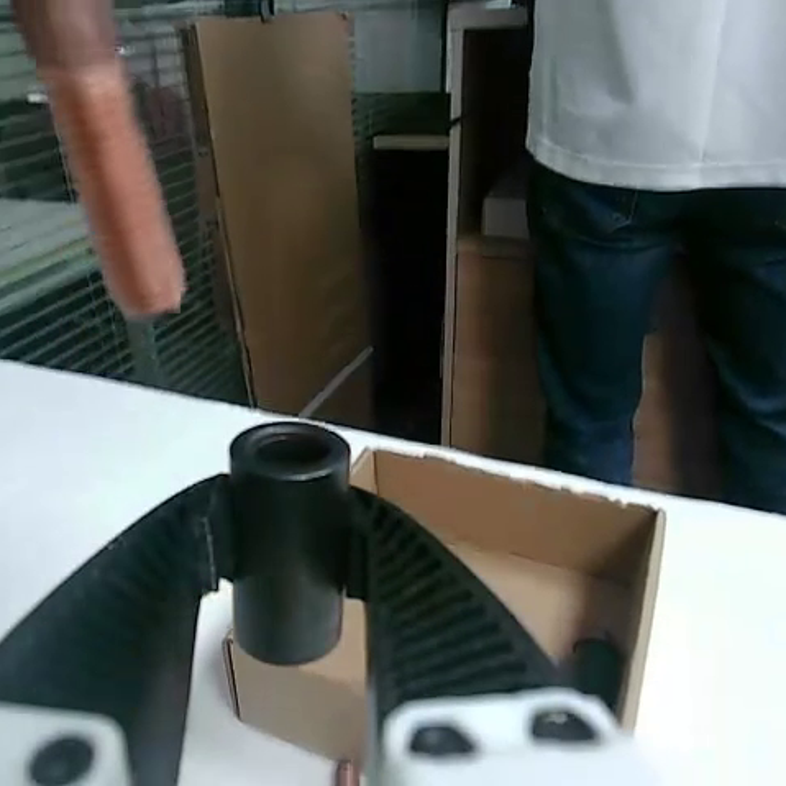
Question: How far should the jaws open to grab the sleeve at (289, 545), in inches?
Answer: 0.8 in

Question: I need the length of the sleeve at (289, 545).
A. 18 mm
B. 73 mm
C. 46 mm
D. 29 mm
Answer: C

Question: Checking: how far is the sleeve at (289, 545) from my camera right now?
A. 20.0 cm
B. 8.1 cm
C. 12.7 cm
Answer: C

